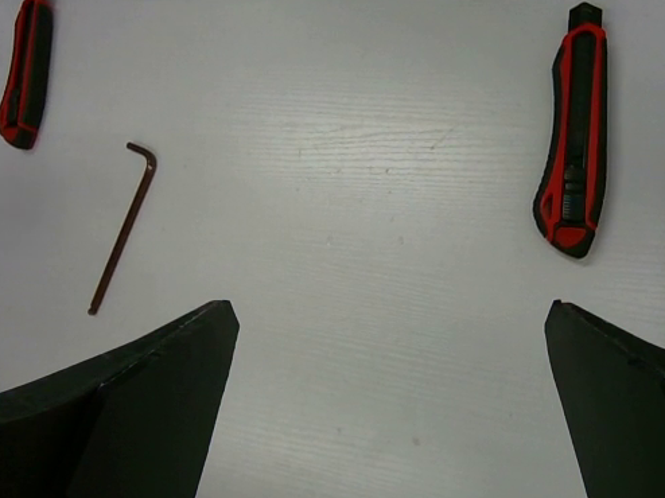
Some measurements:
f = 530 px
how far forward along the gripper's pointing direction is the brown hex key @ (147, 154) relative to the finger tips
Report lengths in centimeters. About 25.8 cm along the axis.
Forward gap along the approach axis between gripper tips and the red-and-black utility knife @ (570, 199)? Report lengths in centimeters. 14.1 cm ahead.
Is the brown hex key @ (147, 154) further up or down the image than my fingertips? In the image, the brown hex key @ (147, 154) appears further up.
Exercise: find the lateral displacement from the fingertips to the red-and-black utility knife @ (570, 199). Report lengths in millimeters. Roughly 107 mm right for the red-and-black utility knife @ (570, 199).
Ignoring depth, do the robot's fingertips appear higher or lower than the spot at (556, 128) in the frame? In the frame, the robot's fingertips appear lower than the spot at (556, 128).
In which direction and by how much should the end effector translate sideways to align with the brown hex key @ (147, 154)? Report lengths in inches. 7.9 in left to line up with the brown hex key @ (147, 154).
